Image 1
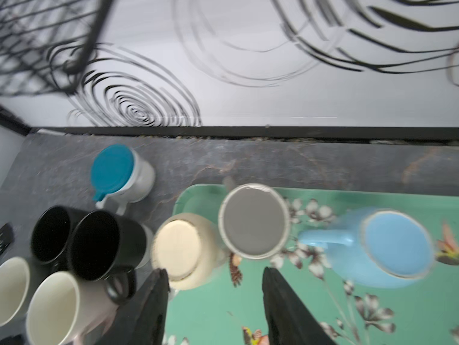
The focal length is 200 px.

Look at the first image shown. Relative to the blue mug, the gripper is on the left.
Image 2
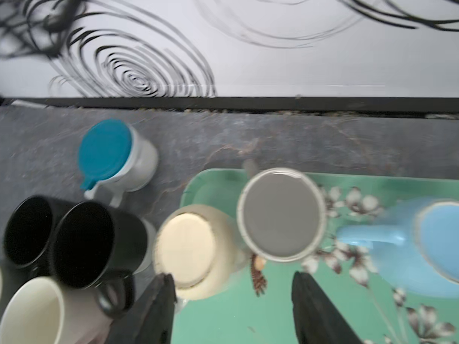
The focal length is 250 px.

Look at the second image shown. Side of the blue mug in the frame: right.
